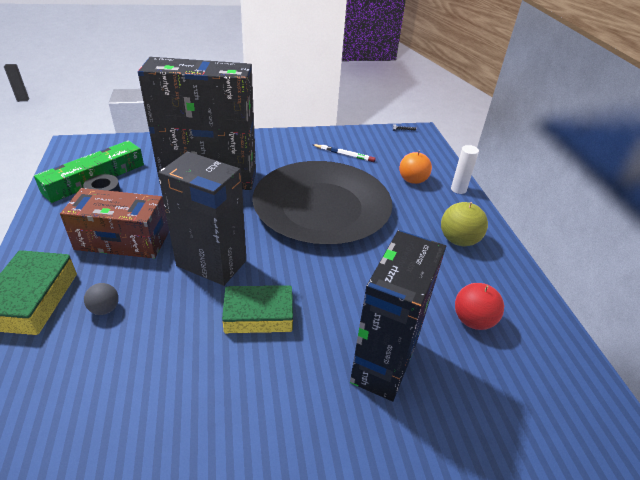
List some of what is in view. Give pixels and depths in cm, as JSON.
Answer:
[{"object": "plate", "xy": [322, 202], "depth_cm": 86.7}]

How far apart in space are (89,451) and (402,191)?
653mm

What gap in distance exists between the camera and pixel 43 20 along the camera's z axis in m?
4.23

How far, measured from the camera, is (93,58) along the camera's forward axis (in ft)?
11.98

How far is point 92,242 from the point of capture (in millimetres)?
729

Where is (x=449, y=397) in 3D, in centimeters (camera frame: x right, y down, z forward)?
(15.8, 19.3, 58.6)

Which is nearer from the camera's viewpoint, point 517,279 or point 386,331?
point 386,331

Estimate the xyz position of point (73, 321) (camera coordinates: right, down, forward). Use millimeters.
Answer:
(-330, 109, 642)

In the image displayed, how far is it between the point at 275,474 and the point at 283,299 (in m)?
0.22

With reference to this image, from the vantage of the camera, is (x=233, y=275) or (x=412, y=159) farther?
(x=412, y=159)

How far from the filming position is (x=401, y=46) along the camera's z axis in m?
4.23

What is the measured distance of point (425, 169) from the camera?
90.0cm

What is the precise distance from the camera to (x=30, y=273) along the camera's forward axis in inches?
25.55

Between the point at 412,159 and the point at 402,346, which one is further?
the point at 412,159

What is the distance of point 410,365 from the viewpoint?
618 millimetres

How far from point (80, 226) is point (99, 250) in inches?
1.92

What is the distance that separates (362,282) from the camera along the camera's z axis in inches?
28.59

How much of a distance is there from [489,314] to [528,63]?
624mm
